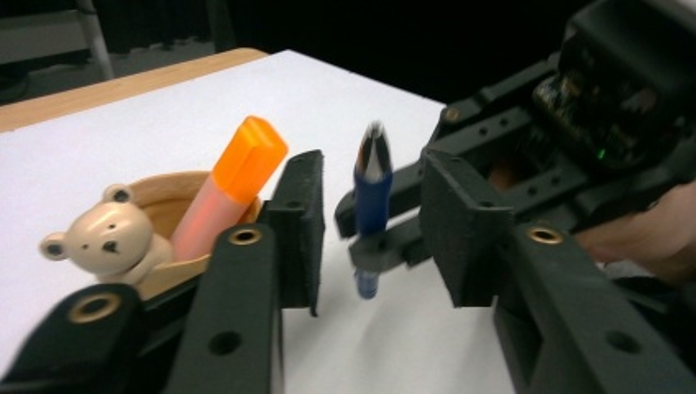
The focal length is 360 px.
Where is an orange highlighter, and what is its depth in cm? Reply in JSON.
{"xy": [255, 151], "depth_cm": 16.2}
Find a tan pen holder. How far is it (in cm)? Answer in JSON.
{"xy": [164, 192], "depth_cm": 19.2}
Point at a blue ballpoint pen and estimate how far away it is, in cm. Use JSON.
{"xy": [370, 174], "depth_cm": 11.3}
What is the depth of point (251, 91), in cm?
46.6
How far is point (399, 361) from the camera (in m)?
0.208
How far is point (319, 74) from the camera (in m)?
0.540
